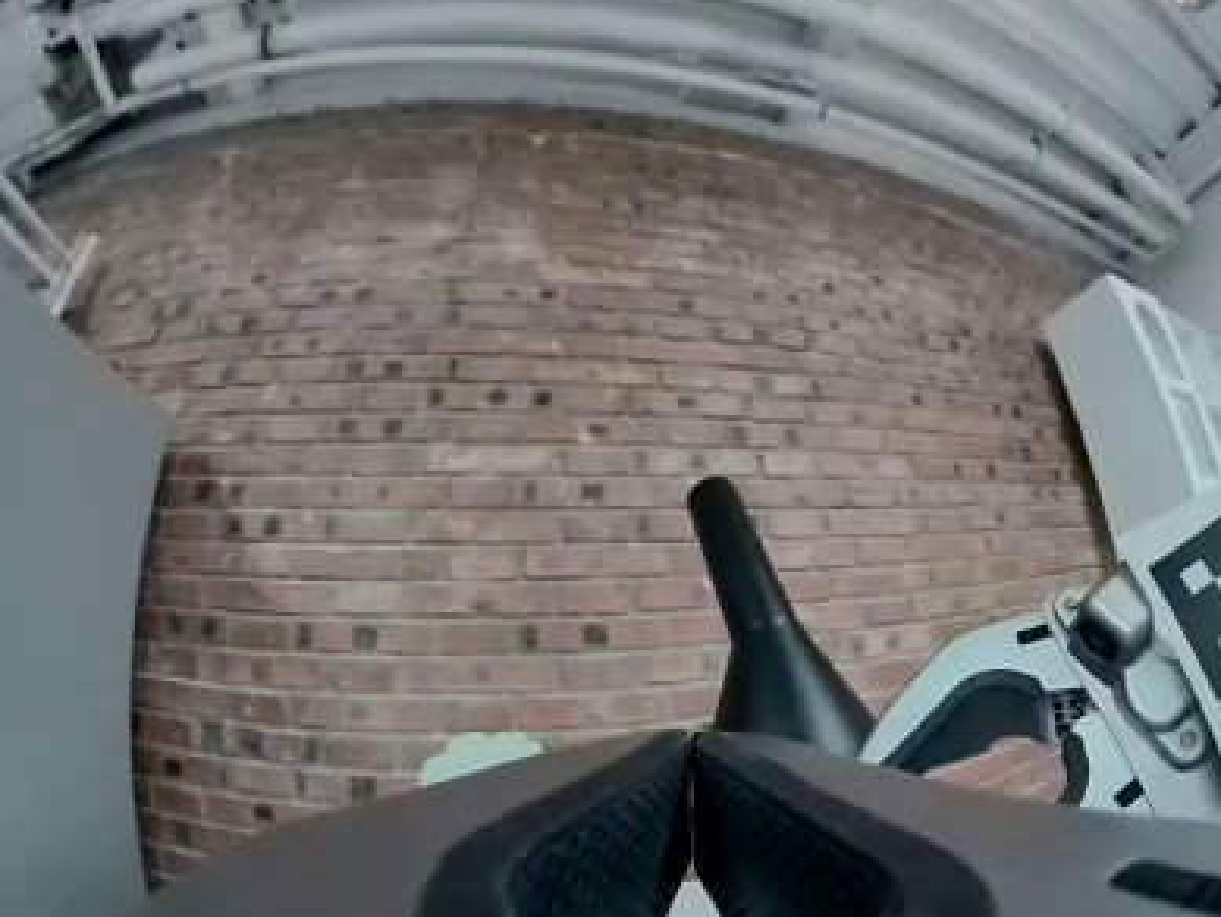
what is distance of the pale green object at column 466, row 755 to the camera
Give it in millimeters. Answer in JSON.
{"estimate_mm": 420}
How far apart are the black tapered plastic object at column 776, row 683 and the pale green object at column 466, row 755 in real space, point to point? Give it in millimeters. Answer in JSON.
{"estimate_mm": 355}
